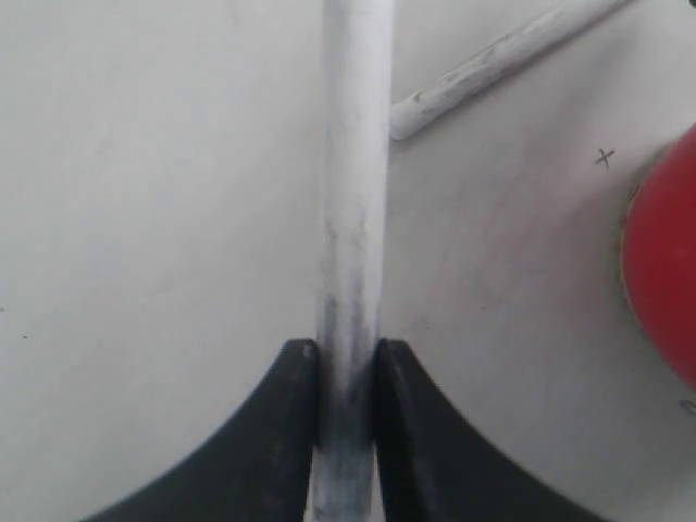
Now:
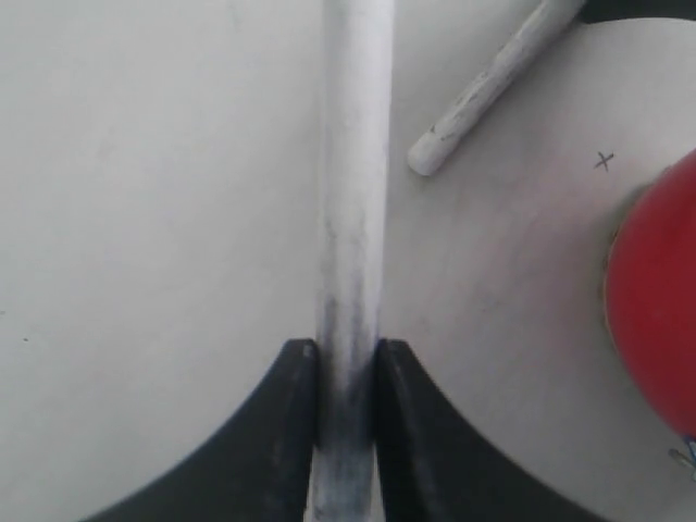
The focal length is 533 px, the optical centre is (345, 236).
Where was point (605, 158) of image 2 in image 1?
[605, 154]
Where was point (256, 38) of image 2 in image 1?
[253, 33]
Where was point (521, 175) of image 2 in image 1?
[521, 169]
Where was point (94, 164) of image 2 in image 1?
[91, 161]
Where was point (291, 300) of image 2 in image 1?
[291, 296]
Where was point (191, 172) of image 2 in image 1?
[190, 168]
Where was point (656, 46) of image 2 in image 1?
[656, 39]
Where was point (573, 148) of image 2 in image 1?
[573, 142]
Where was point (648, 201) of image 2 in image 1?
[649, 195]
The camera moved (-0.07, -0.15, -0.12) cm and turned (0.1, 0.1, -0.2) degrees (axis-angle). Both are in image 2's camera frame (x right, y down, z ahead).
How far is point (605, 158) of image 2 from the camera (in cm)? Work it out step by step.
Match in image 1: (605, 154)
Lens distortion: small
Corrected for the turn = (605, 154) rotated by (-0.1, -0.1, 0.2) degrees = (604, 156)
Disparity in y = 156 - 158 = -2 px, too small to triangulate
Depth by eye ≈ 23.9 cm
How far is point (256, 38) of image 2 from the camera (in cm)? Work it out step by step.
Match in image 1: (253, 33)
Lens distortion: small
Corrected for the turn = (253, 33) rotated by (-0.1, -0.1, 0.2) degrees = (253, 34)
Disparity in y = 34 - 38 = -4 px, too small to triangulate
Depth by eye ≈ 24.2 cm
